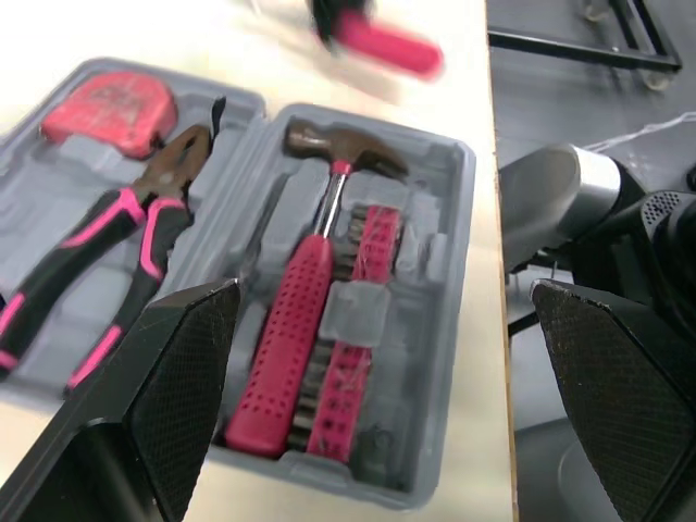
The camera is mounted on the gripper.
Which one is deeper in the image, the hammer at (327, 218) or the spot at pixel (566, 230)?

spot at pixel (566, 230)

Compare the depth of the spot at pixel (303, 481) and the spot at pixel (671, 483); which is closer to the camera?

spot at pixel (671, 483)

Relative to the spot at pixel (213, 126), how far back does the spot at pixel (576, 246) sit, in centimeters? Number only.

9.6

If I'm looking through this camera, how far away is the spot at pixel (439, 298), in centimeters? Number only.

20.4

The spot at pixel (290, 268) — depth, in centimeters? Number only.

20.1

